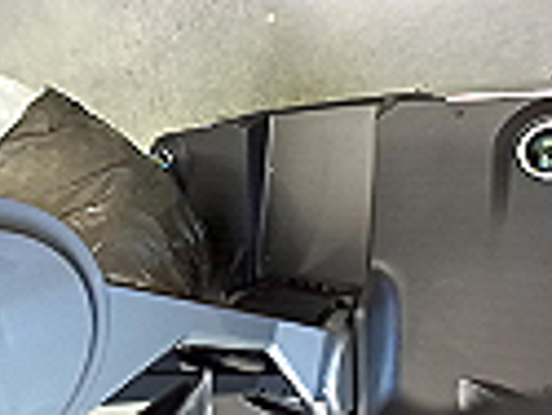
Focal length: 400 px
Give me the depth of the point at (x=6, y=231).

That's 17.6 cm.

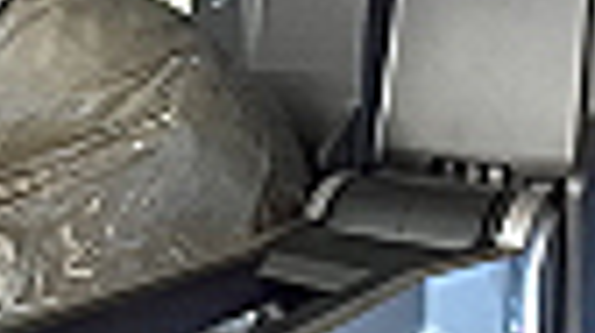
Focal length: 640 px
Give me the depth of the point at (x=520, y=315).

That's 36.9 cm.

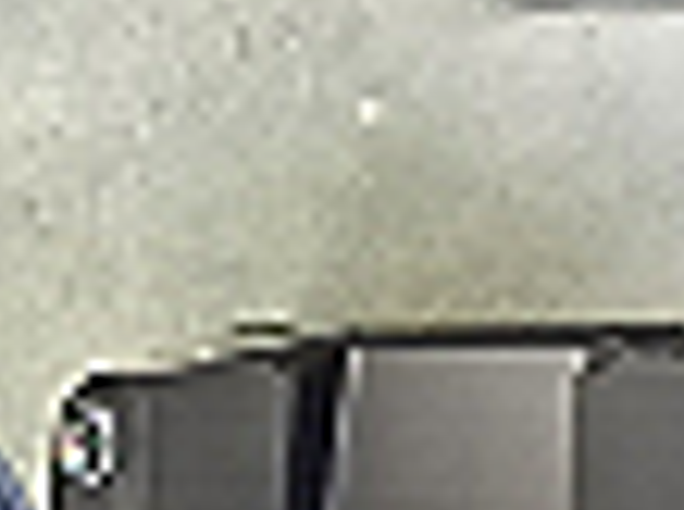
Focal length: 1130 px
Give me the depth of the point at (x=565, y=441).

That's 61.8 cm.

